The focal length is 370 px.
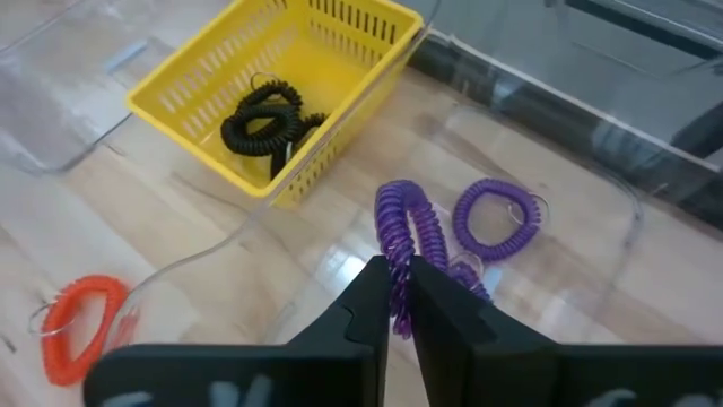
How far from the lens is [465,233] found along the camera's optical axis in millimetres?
219

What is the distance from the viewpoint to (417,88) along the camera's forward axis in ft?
0.899

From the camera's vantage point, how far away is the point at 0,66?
30.3cm

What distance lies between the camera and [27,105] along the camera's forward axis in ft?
0.933

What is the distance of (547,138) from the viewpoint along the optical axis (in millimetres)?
250

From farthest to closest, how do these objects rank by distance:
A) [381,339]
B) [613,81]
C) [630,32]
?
[613,81] → [630,32] → [381,339]

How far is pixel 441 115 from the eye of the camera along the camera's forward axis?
0.263 metres

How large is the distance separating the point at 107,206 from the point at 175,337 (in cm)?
10.6

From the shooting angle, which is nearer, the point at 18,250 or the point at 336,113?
the point at 336,113

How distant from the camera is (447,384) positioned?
0.070 metres

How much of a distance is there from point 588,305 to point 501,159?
102 mm

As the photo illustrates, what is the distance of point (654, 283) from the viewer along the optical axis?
8.17 inches

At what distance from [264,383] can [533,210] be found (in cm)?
21.8

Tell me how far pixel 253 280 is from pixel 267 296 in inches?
0.52

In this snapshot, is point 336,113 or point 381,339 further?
point 336,113

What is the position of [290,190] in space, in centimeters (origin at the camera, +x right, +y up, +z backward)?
(-4.1, 0.9, -21.0)

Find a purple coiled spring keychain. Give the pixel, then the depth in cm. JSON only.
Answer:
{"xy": [407, 240], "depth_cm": 10.7}

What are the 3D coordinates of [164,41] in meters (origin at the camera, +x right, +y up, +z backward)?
(-0.167, 0.139, -0.305)
